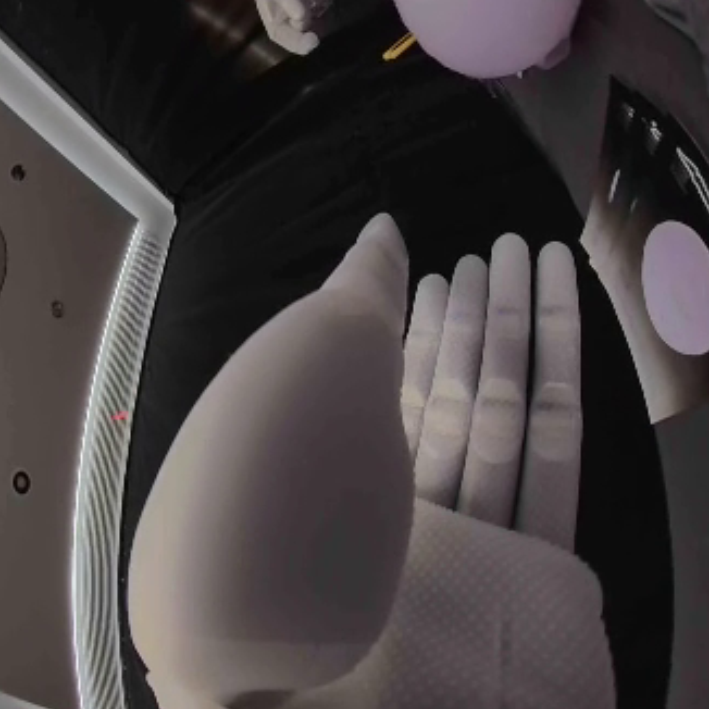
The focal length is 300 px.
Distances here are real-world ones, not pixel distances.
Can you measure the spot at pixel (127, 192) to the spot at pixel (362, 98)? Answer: roughly 125.5 centimeters
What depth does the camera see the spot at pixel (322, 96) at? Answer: roughly 108.3 centimeters
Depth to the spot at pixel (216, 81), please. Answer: roughly 104.3 centimeters
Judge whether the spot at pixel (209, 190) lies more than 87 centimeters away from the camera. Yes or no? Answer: yes
